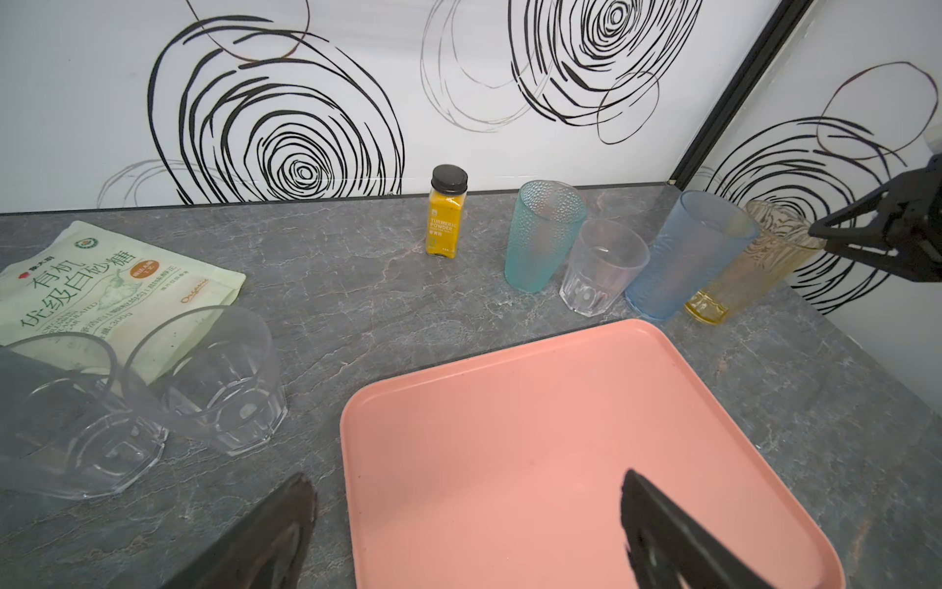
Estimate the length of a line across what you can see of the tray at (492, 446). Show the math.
Actual span ≈ 39.8 cm
Edge pixels: (343, 454), (759, 454)
Span in pixels = 759 − 343 = 416 px
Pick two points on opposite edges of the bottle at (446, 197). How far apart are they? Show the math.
Actual span ≈ 10.7 cm
Edge pixels: (438, 254), (452, 165)
Span in pixels = √((452 − 438)² + (254 − 165)²) = 90 px
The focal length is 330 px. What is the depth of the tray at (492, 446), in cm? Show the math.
Depth = focal length × actual span ÷ span in pixels = 330 × 39.8 ÷ 416 = 31.6 cm
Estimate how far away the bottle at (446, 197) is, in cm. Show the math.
Depth = focal length × actual span ÷ span in pixels = 330 × 10.7 ÷ 90 = 39.2 cm
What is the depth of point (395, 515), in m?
0.258
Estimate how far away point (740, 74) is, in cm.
60.1
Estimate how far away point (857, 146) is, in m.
0.494
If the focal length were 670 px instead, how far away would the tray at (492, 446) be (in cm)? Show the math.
Depth = focal length × actual span ÷ span in pixels = 670 × 39.8 ÷ 416 = 64.1 cm
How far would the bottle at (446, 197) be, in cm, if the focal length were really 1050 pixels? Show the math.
Depth = focal length × actual span ÷ span in pixels = 1050 × 10.7 ÷ 90 = 124.8 cm
